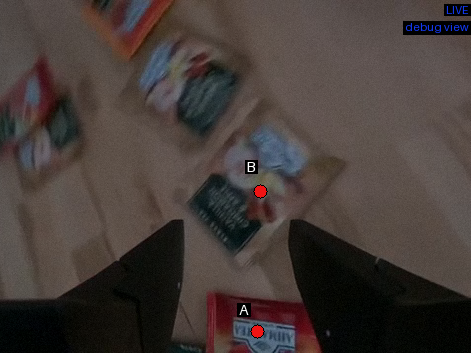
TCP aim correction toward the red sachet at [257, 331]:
Right by 1.2 centimetres / down by 7.6 centimetres
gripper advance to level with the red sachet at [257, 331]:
2.9 centimetres
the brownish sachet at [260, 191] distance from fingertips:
6.7 centimetres
